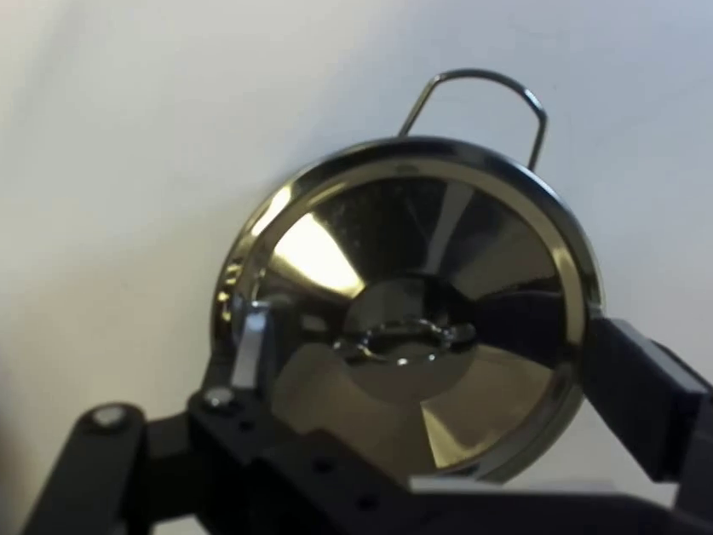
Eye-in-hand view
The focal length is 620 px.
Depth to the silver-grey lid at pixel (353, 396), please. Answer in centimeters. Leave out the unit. 18.2
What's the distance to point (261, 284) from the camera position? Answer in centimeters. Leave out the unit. 17.8
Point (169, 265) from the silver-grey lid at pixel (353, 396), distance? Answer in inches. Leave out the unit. 3.3
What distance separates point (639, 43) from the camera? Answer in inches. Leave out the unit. 8.6
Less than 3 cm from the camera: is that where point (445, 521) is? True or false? false
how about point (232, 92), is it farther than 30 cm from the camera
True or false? false
